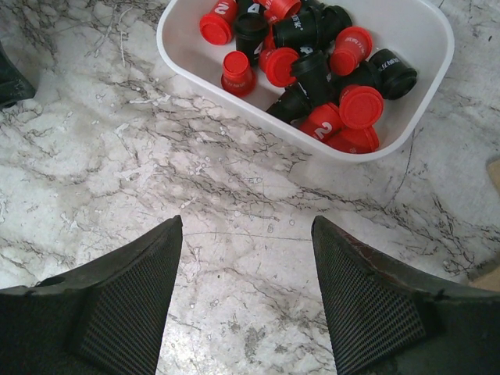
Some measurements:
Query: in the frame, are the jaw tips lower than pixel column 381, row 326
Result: No.
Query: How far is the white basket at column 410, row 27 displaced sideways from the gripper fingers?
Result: 15.2 centimeters right.
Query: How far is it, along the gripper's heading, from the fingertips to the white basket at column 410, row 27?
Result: Approximately 21.4 centimeters.
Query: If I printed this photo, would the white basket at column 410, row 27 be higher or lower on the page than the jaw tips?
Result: Higher.
